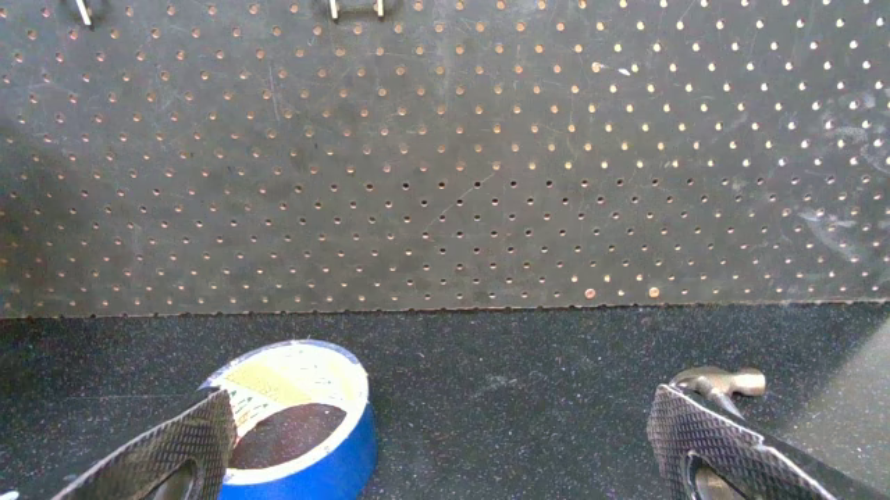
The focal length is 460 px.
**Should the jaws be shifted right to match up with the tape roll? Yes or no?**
no

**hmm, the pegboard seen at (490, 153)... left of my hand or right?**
Right for the pegboard.

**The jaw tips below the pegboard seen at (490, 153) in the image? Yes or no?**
Yes.

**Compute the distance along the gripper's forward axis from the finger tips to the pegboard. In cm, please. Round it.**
24 cm forward.

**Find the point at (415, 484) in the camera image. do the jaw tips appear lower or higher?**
The jaw tips are higher in the camera image.

